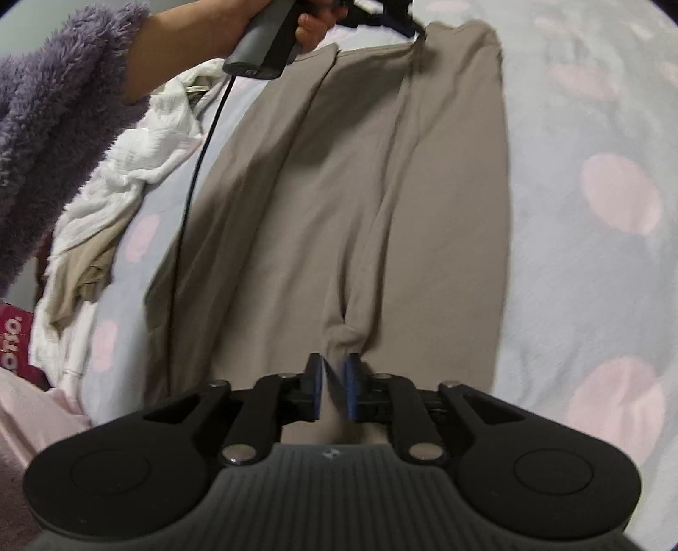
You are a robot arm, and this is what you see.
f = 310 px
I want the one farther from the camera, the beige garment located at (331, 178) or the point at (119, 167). the point at (119, 167)
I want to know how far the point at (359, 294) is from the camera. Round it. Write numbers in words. nineteen centimetres
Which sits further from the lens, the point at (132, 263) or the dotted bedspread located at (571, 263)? the point at (132, 263)
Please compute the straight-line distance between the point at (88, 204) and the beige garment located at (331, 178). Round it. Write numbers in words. thirty-eight centimetres
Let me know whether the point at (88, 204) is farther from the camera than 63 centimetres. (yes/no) no
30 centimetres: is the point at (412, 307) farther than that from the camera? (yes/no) no
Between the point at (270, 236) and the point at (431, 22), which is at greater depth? the point at (431, 22)
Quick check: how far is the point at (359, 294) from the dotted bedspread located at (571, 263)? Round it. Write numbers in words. thirteen centimetres
